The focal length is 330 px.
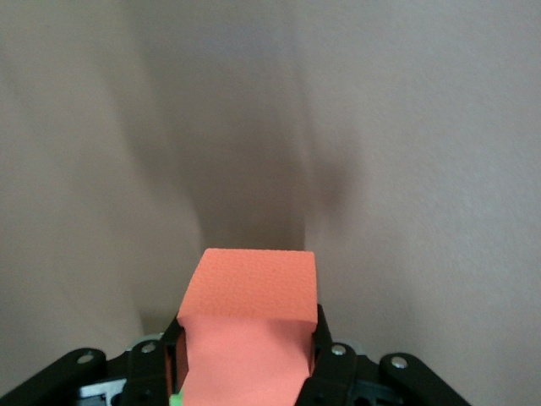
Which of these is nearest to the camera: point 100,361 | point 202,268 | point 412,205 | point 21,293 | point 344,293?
point 100,361

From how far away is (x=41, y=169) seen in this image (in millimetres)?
249

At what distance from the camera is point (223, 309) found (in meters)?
0.136

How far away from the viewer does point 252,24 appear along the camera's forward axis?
0.589ft

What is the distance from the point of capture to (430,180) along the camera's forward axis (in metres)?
0.177

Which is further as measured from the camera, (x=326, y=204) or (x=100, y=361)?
(x=326, y=204)

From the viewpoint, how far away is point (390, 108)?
172mm

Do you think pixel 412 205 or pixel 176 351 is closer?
pixel 176 351

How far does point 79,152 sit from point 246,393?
19.9 cm

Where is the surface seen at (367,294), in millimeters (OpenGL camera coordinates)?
(59, -55, -205)

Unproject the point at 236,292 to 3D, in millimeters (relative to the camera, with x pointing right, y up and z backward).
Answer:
(-16, -38, -145)

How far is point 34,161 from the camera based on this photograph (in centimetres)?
24.9

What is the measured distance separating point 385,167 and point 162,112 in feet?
0.462

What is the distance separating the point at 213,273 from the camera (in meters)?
0.155

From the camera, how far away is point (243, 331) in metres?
0.135

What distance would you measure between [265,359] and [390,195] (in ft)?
0.359

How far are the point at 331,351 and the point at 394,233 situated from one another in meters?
0.096
